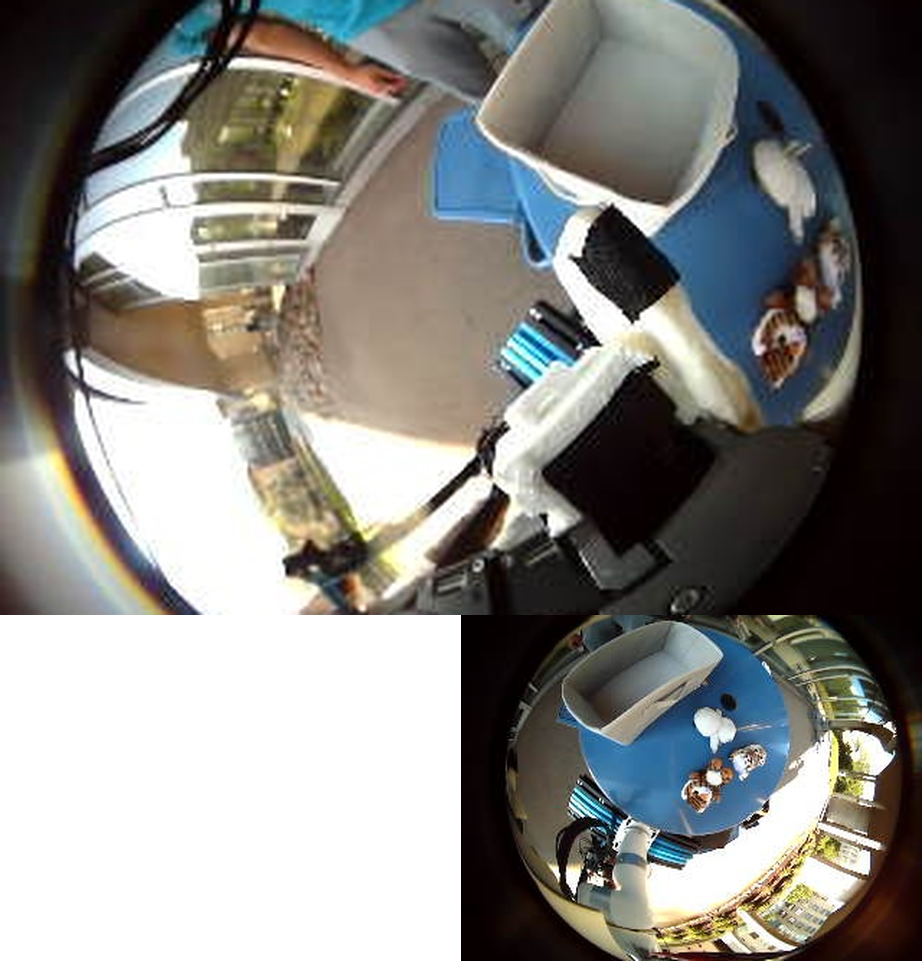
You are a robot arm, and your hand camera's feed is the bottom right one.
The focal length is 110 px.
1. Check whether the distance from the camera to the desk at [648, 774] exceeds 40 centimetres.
No.
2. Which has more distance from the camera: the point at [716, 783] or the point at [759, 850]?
The point at [759, 850] is the farther one.
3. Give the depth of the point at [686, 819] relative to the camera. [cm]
It's 37.3 centimetres away.
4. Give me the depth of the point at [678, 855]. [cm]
It's 42.7 centimetres away.
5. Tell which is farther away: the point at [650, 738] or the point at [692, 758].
The point at [692, 758], it's more distant.
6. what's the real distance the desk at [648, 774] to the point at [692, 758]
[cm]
I'd say 14.4 centimetres.
